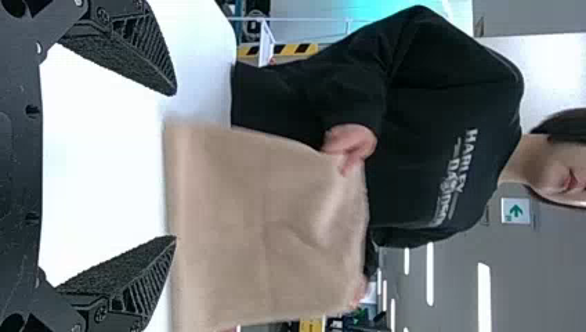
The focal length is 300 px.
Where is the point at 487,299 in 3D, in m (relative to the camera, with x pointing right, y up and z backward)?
(2.244, -1.559, -3.426)

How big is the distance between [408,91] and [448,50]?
10.9cm

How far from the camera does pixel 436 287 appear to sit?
17.769 feet

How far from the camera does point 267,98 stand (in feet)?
1.91

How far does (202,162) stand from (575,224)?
286.6 cm

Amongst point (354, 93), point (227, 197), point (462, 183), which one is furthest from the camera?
point (462, 183)

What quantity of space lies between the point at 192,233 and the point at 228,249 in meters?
0.07

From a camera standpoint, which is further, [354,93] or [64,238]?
[354,93]

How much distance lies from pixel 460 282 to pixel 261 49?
430.0cm

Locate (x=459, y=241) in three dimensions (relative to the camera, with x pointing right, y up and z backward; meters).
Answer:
(2.439, -1.124, -4.357)

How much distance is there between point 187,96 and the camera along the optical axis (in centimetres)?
44.0

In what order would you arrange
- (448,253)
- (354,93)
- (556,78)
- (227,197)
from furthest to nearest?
1. (448,253)
2. (556,78)
3. (354,93)
4. (227,197)

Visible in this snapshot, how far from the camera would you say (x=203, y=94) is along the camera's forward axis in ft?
1.60

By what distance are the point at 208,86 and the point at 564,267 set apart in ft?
9.89

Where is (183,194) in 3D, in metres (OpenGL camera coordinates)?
(-0.148, -0.040, -0.402)

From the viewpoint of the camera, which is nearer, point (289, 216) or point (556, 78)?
point (289, 216)

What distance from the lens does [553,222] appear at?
7.918ft

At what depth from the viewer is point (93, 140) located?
0.28 m

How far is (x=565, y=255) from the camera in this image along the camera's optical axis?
227.3cm

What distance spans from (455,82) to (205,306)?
615 mm

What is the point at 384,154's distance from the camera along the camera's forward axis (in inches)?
24.44

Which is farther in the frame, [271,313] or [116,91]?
[271,313]

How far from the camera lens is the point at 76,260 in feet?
0.87
